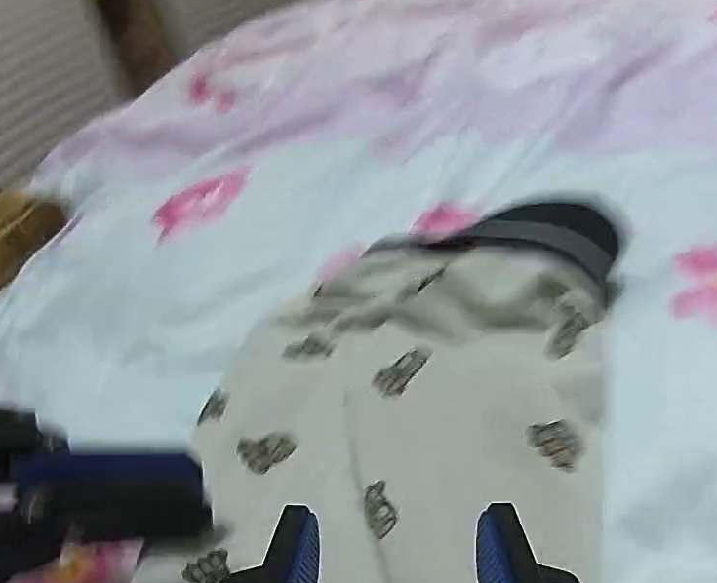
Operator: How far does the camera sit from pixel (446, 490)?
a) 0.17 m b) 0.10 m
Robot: a) 0.17 m
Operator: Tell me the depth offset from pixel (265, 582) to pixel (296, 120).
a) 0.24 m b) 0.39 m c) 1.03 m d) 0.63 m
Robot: b) 0.39 m
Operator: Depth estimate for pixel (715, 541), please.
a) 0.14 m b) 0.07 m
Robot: a) 0.14 m
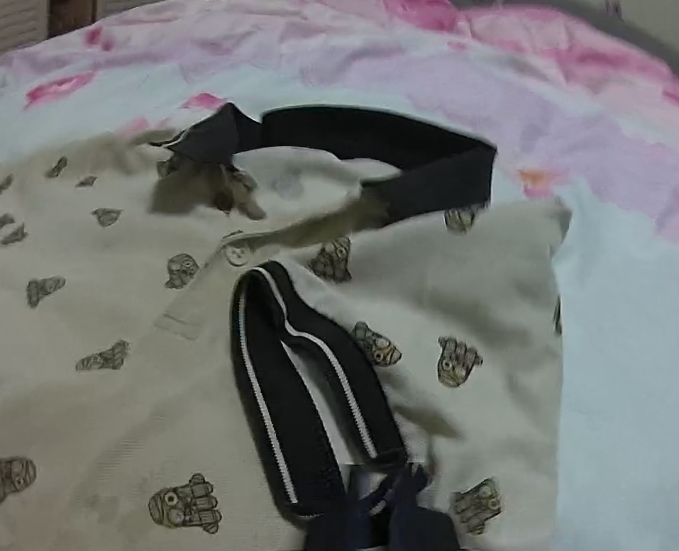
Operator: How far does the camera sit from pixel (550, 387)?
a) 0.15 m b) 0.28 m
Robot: a) 0.15 m
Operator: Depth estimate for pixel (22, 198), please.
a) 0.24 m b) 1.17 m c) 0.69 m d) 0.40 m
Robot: a) 0.24 m
